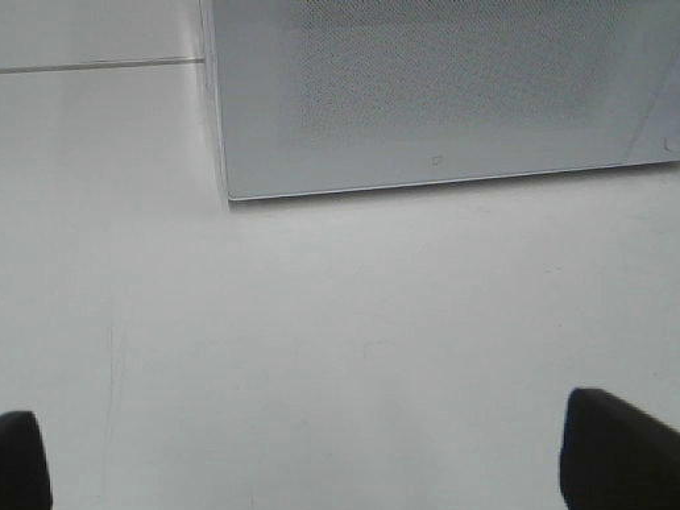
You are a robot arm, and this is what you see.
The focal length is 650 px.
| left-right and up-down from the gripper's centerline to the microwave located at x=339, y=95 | 3 centimeters right, 3 centimeters up |
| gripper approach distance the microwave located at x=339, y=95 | 40 centimeters |
